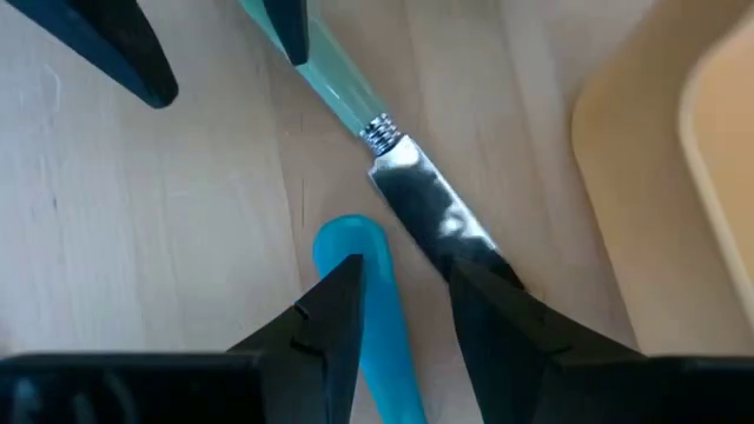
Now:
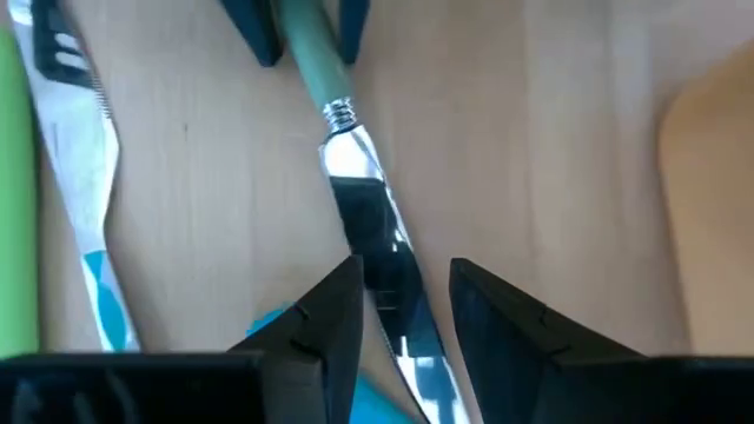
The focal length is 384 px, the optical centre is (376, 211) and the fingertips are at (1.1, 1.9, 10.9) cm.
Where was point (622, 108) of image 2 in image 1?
[531, 110]
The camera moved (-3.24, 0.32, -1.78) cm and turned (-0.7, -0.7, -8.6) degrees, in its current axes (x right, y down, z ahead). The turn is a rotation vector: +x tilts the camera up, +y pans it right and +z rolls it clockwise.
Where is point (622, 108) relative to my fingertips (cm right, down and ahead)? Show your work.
In image 1: (531, 110)
Lens distortion: small
With the camera's turn undone = (531, 110) rotated by (0.7, 0.7, 8.6) degrees = (551, 129)
Disparity in x = 551 - 622 = -71 px
Pixels from centre = 551 - 376 = 175 px
Depth = (focal length × move right - pixels from centre × move ahead) / disparity = (384 × (-3.24) - 175 × (-1.78)) / (-71) = (-1244.16 - (-311.5)) / (-71) = -932.66 / (-71) = 13.1 cm
Right of the camera = (x - centre x) × depth / focal length = (622 - 376) × 13.1 / 384 = 8.4 cm
Down from the camera = (y - centre y) × depth / focal length = (108 - 211) × 13.1 / 384 = -3.5 cm
From the fingertips = (right, down, depth) - fingertips = (8.4, -3.5, 13.1) - (1.1, 1.9, 10.9) = (7.3, -5.4, 2.2) cm
Would closing now pinch that exact spot? no
